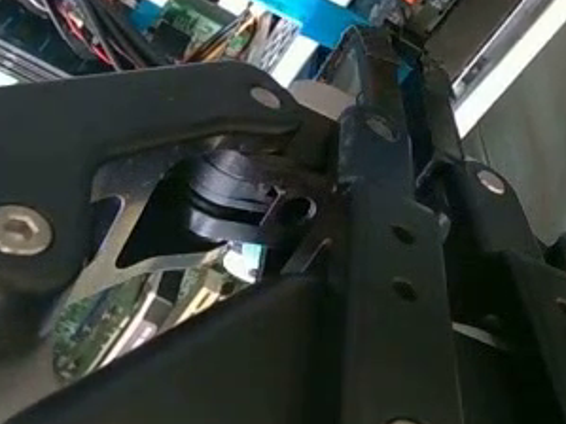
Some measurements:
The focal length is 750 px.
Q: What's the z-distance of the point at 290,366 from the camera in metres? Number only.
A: 0.076
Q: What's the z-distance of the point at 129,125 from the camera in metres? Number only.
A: 0.092
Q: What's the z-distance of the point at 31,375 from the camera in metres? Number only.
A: 0.072
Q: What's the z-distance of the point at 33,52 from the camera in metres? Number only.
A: 0.292
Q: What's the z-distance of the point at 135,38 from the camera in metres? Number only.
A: 0.252
